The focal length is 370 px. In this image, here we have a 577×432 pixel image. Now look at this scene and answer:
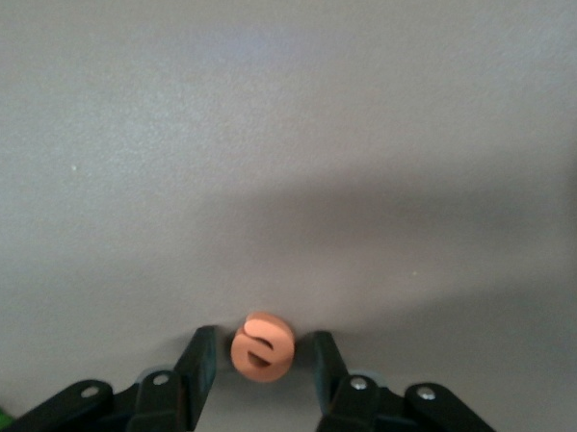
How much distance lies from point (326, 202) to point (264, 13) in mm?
76

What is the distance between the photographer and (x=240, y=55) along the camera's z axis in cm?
14.3

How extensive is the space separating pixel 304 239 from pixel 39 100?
12.1 cm

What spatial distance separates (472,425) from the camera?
95 millimetres

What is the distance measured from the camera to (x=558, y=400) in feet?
0.498

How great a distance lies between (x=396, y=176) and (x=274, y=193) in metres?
0.048

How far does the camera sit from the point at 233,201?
5.89 inches

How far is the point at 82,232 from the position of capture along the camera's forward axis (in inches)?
6.10

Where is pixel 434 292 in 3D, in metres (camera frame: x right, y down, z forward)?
(0.059, 0.031, 0.149)

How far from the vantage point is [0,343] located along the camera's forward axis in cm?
16.3

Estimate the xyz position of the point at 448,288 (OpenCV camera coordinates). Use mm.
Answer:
(64, 29, 149)

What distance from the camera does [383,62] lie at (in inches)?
5.52

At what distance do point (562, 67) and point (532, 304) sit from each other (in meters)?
0.092

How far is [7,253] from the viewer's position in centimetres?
15.8

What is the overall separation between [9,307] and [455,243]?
0.190m

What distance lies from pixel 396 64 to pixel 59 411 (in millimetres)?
156

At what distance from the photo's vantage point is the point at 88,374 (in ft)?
0.533

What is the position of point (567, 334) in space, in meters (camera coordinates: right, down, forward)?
(0.113, 0.048, 0.148)
